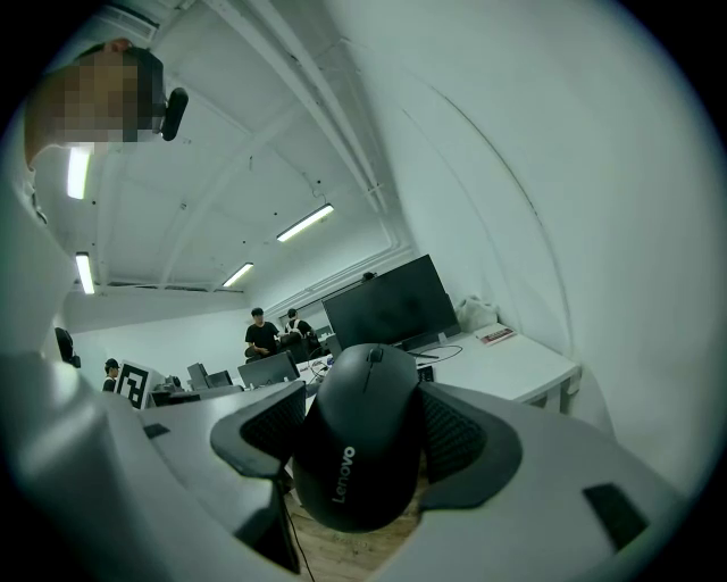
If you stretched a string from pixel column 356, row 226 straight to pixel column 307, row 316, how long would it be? Just about 2.47 metres.
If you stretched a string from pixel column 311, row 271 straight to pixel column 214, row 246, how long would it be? Just about 2.23 metres.
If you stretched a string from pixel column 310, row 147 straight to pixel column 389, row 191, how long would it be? Just about 1.62 metres.
